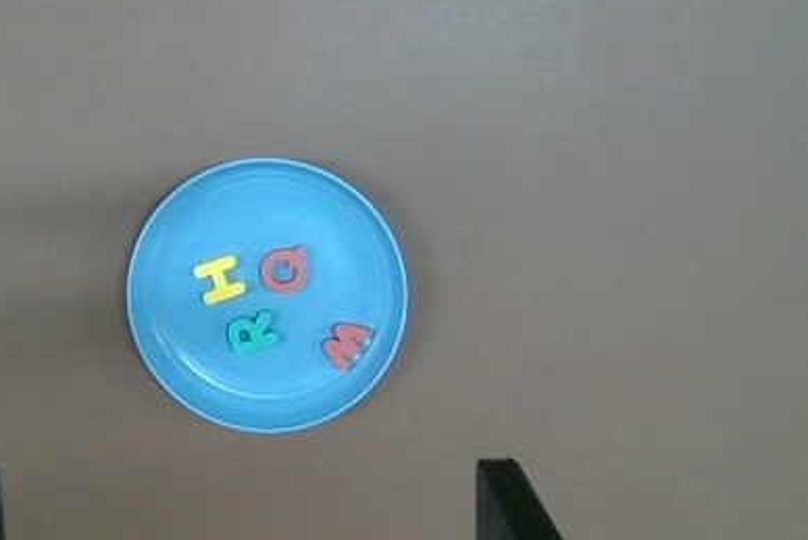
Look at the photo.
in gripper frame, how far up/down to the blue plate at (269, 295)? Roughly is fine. Shift 0.07m down.
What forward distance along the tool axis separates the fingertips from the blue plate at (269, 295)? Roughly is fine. Close to 0.42m.
